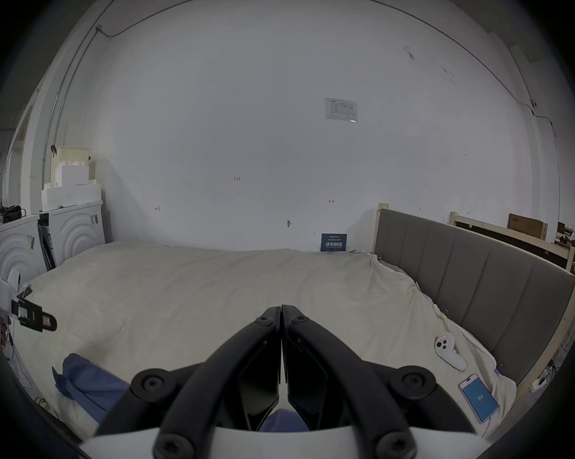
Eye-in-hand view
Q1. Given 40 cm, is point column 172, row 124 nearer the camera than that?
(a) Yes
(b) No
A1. b

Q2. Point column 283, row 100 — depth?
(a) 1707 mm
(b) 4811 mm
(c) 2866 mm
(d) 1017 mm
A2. d

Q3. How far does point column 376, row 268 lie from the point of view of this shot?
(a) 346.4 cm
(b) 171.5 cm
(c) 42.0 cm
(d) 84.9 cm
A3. d

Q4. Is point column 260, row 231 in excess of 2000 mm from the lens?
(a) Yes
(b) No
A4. b

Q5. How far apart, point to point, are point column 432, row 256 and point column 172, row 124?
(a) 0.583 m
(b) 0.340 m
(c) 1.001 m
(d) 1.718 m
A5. d

